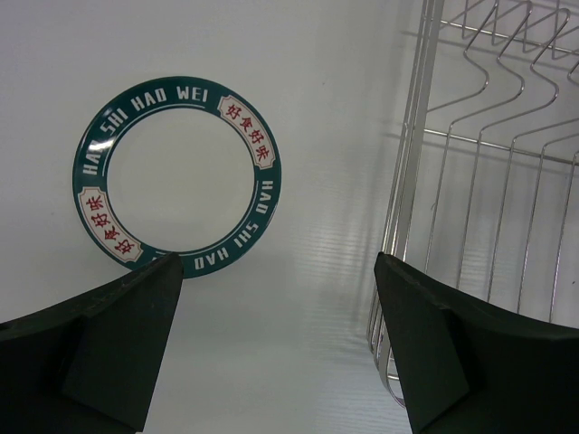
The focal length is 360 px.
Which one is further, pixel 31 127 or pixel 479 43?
pixel 479 43

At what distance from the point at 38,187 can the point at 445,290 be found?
0.347 metres

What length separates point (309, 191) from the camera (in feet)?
1.073

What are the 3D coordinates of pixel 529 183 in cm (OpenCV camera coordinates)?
(23.0, -3.3, 34.1)

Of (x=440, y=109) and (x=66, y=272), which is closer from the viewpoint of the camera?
(x=66, y=272)

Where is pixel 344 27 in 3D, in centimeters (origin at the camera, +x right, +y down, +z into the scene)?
(5.0, -18.6, 34.5)

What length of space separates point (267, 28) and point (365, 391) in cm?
35.0

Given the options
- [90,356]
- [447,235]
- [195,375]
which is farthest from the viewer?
[447,235]

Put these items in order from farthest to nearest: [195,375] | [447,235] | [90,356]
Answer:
1. [447,235]
2. [195,375]
3. [90,356]

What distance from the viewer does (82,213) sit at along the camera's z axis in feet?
1.010

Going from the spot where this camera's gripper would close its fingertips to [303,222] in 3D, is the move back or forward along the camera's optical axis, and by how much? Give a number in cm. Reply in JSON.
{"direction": "forward", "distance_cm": 17.5}

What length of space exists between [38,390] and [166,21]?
1.165ft

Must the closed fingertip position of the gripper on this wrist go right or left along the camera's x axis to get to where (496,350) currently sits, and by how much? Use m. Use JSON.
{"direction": "right", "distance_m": 0.044}

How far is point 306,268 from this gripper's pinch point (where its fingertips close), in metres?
0.175

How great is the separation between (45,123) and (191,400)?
28.0cm

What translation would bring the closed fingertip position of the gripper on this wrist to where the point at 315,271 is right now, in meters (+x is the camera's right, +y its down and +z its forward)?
(0.027, 0.031, 0.172)

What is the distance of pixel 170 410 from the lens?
30.3 cm

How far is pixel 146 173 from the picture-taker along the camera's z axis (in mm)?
319

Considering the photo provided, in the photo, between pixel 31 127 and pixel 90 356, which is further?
pixel 31 127

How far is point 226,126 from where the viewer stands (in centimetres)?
32.8

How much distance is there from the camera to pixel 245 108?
0.330 metres

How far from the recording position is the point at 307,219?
0.325 metres

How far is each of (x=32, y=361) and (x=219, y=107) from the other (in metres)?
0.296

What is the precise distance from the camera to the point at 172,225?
1.039 ft

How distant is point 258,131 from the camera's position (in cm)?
32.9

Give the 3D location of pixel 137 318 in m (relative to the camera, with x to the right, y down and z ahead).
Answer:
(-0.047, 0.030, 0.106)

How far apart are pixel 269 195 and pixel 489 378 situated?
0.883 ft
